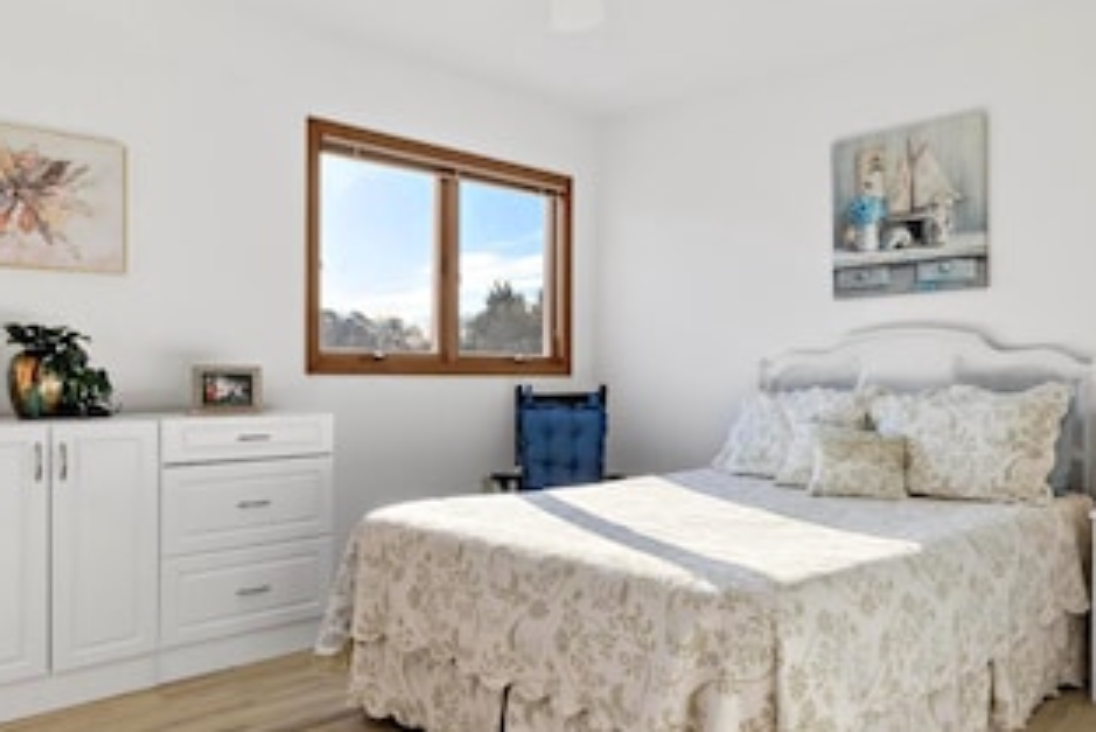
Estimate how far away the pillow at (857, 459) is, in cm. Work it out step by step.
Endpoints: (812, 463), (907, 463)
Real span ≈ 34.7 cm
Span in pixels = 907 - 812 = 95 px
Focal length ≈ 960 px
Distance = focal length · real span / span in pixels = 960 · 34.7 / 95 = 350.7 cm
